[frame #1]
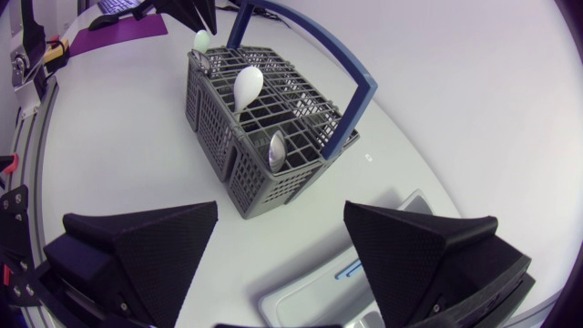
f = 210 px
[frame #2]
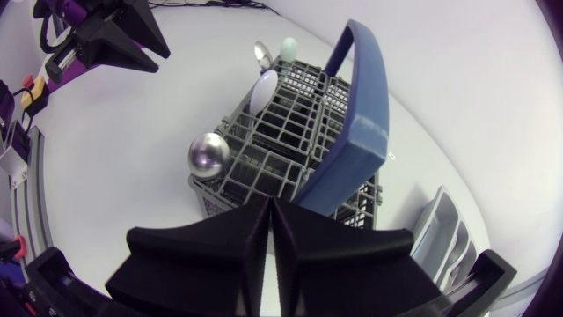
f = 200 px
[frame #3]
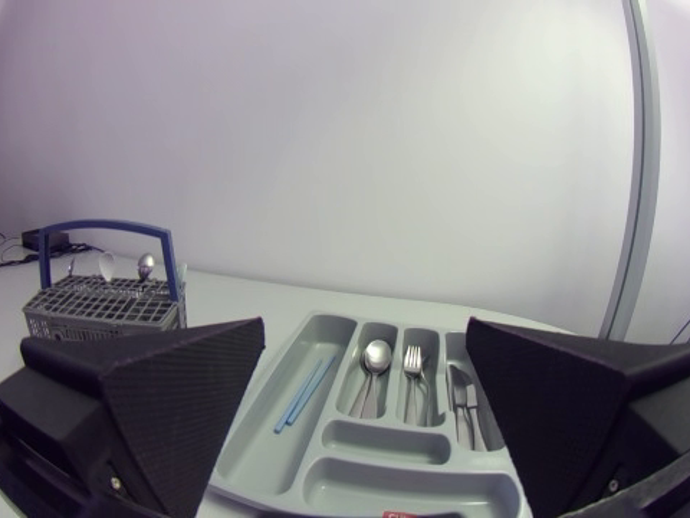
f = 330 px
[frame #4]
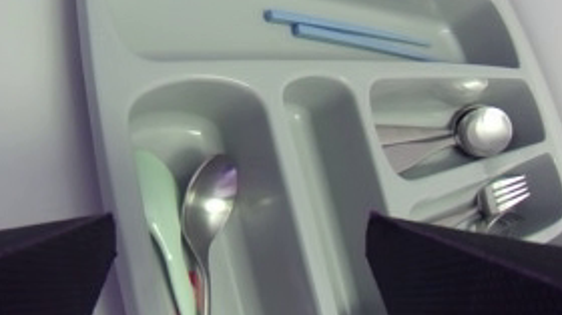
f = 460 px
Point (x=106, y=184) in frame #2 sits 20.5 cm from the camera.
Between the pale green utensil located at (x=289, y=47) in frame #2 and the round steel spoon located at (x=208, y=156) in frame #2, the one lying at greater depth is the pale green utensil.
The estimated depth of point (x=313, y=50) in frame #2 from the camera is 57.7 cm.
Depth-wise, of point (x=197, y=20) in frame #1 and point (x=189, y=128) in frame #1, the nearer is point (x=197, y=20) in frame #1.
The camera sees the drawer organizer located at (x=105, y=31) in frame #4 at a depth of 15.8 cm.
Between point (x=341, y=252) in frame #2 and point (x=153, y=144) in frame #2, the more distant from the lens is point (x=153, y=144) in frame #2.
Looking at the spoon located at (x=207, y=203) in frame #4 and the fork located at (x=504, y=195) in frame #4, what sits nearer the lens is the spoon.
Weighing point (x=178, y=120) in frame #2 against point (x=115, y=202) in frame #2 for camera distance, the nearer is point (x=115, y=202) in frame #2.
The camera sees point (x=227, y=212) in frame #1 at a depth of 25.5 cm.
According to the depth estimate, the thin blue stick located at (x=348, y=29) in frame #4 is 29.6 cm from the camera.
